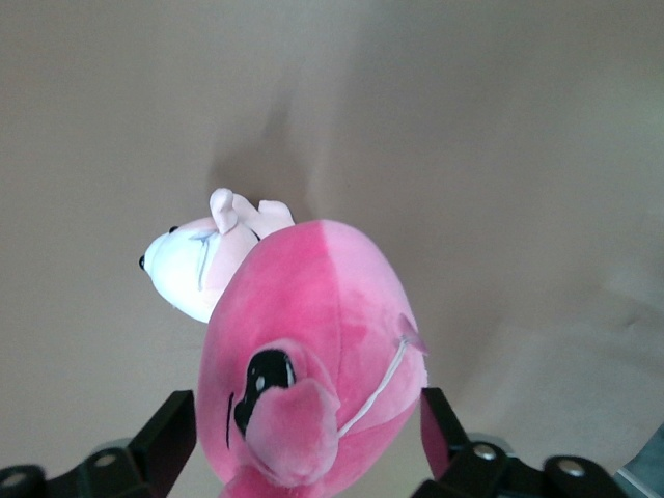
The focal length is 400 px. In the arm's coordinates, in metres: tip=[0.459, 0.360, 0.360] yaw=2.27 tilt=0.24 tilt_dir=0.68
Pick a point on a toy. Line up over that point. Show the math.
Toy: pixel (311, 311)
Spot straight below the gripper: (307, 396)
Offset right in the picture ≈ 0.002 m
Offset up in the picture ≈ 0.040 m
Picture right, in the arm's axes = (cos(yaw), sin(yaw)) = (cos(2.27), sin(2.27)) = (-0.644, 0.765)
Picture up, in the arm's axes = (-sin(yaw), cos(yaw)) = (-0.765, -0.644)
Move = offset right × picture right + offset up × picture up = 0.002 × (-0.644, 0.765) + 0.040 × (-0.765, -0.644) = (-0.032, -0.024) m
Goal = tip + move = (0.459, 0.360) + (-0.032, -0.024) = (0.427, 0.336) m
Length of the move = √((-0.032)² + (-0.024)²) = 0.040 m
Lined up already (within 0.02 m)? 0.040 ≥ 0.02, so no
